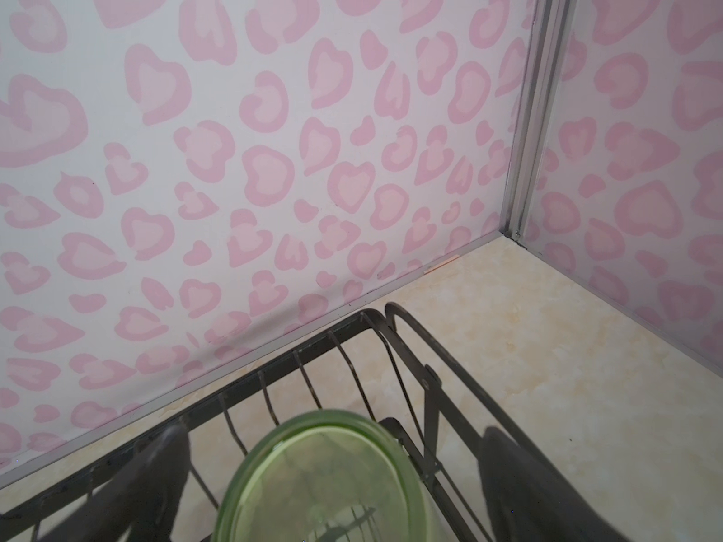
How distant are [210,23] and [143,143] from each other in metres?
0.13

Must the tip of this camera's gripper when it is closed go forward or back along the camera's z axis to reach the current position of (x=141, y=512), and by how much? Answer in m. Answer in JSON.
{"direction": "back", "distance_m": 0.026}

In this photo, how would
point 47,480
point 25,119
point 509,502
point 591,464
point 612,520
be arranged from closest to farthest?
point 509,502, point 25,119, point 612,520, point 591,464, point 47,480

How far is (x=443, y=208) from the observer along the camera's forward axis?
1.773ft

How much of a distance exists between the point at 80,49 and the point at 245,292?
30.6cm

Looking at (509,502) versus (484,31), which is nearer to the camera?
(509,502)

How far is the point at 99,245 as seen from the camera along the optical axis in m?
0.33

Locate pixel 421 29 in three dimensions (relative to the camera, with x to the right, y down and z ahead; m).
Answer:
(0.069, -0.269, 0.370)

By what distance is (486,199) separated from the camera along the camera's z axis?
0.57 m

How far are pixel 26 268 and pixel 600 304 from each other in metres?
0.73

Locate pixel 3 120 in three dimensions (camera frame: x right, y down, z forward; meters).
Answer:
(-0.328, -0.129, 0.243)

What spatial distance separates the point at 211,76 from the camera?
0.30 m

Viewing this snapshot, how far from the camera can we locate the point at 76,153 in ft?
0.91

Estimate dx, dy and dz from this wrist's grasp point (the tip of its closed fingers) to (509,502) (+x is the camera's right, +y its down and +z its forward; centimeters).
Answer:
(4.9, 0.6, -1.0)

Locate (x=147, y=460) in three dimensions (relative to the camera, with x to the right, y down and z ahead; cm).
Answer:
(-5.5, 4.5, 7.2)

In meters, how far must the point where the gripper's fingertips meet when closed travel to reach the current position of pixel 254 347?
0.46

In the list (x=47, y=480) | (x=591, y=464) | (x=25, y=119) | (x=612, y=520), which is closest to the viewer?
(x=25, y=119)

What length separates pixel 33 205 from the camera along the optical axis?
0.28 meters

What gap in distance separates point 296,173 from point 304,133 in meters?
0.05

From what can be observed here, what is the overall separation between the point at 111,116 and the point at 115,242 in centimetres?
13.4

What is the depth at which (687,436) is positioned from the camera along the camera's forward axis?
34.4 cm

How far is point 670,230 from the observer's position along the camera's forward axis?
426 mm

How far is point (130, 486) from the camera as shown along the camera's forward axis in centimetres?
6.4

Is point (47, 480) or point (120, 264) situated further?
point (47, 480)

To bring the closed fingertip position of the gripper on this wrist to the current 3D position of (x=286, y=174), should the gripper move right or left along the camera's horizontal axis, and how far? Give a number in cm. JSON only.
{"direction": "left", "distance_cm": 8.9}

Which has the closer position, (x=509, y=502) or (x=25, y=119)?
(x=509, y=502)

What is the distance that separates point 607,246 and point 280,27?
53.5cm
